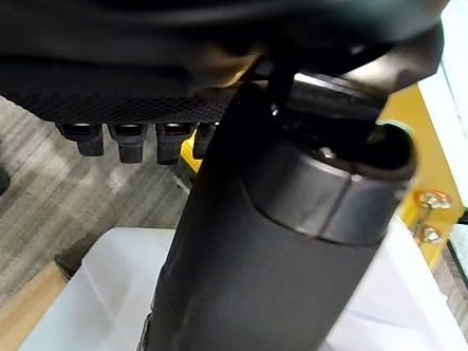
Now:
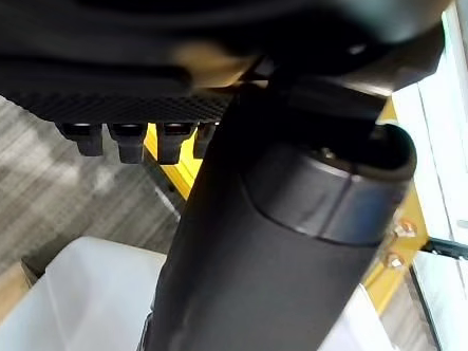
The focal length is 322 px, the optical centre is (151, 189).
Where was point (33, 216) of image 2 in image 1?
[61, 216]
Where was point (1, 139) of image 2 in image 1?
[27, 145]
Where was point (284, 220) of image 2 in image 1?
on the gripper
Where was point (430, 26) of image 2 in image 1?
on the gripper
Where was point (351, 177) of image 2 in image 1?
on the gripper
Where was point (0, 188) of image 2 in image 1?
[29, 192]
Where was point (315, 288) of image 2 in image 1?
on the gripper
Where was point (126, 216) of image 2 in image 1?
[150, 210]
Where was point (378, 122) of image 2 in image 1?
on the gripper
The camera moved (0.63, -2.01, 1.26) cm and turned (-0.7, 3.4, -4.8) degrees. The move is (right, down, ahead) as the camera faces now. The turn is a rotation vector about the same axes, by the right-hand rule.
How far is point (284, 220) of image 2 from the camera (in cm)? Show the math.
Match in image 1: it moves with the camera, so can't triangulate
Estimated depth ~ 5.9 cm
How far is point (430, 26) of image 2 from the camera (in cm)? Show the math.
Match in image 1: it moves with the camera, so can't triangulate
Estimated depth ~ 5.0 cm
